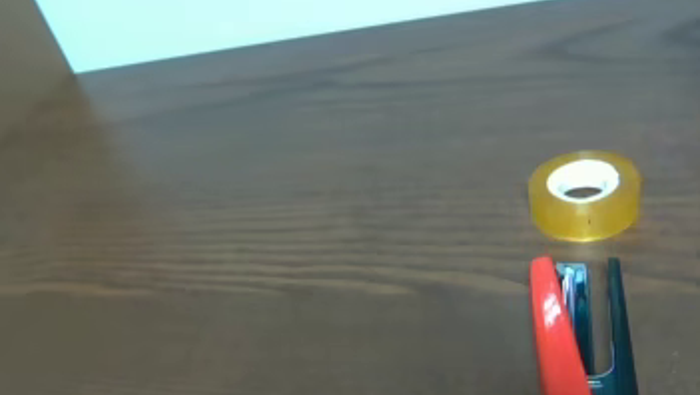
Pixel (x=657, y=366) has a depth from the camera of 0.269m.
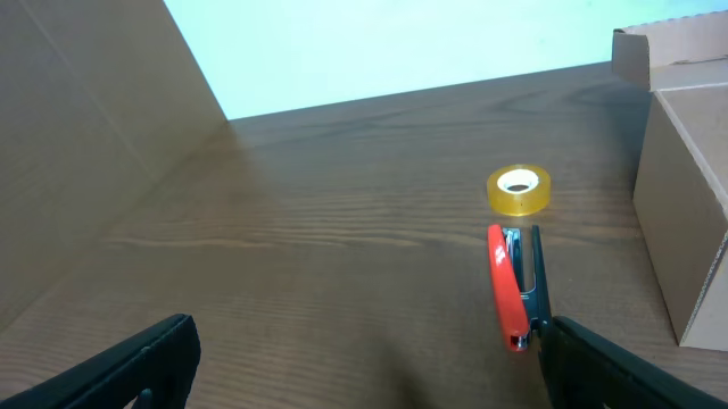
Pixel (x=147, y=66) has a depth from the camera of 0.589m.
